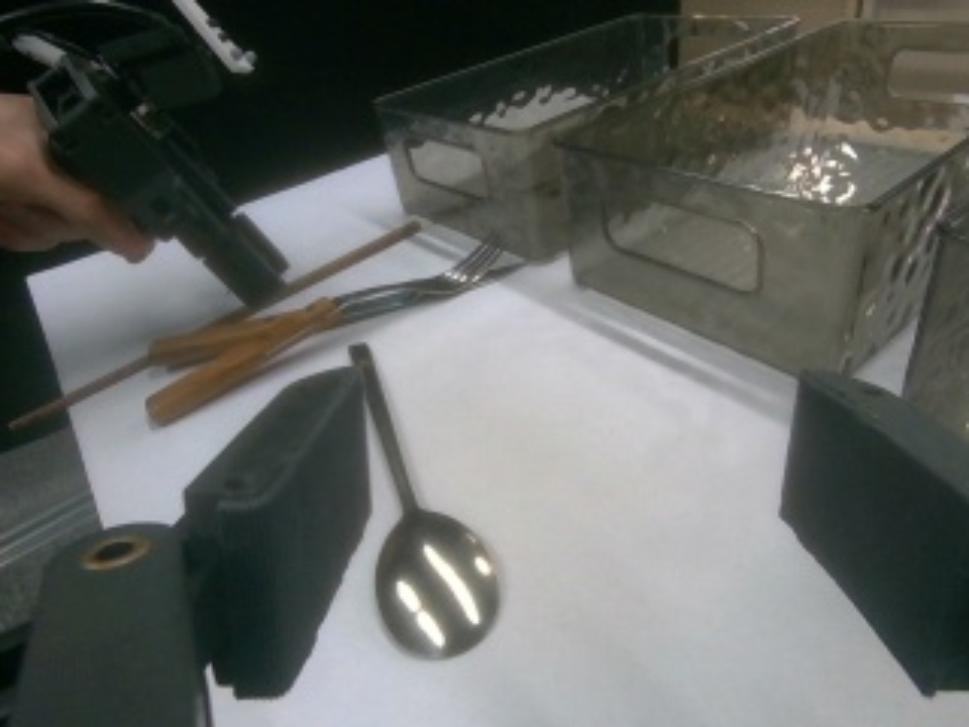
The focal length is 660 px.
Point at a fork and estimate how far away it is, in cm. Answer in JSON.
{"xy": [234, 346], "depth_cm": 33.5}
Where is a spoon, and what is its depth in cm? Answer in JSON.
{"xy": [434, 567], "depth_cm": 21.5}
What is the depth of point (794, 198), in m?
0.225
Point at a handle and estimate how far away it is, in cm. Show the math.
Location: (204, 386)
Edge pixels: (150, 417), (334, 305)
Apparent size = sqrt((334 - 150)**2 + (417 - 305)**2) = 215 px
True size ~ 9.8 cm
Depth = focal length * true size / apparent size = 660 * 9.8 / 215 = 30.1 cm
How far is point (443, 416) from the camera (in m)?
0.280
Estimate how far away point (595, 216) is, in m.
0.312
